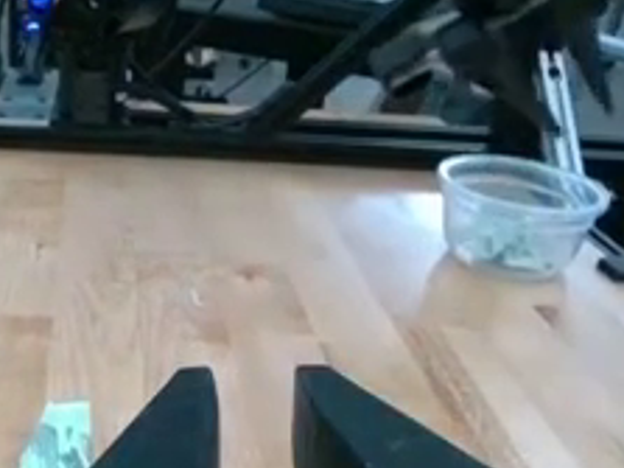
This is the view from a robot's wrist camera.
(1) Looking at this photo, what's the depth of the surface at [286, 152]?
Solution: 76.0 cm
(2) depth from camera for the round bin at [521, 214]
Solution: 59.5 cm
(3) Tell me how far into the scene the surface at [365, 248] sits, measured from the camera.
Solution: 61.6 cm
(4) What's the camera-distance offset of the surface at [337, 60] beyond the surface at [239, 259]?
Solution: 21.1 cm
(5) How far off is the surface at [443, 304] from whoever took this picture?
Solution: 55.5 cm
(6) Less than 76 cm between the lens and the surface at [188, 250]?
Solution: yep
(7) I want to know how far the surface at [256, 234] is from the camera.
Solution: 61.1 cm
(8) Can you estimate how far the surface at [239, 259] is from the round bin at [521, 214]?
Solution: 17.9 cm
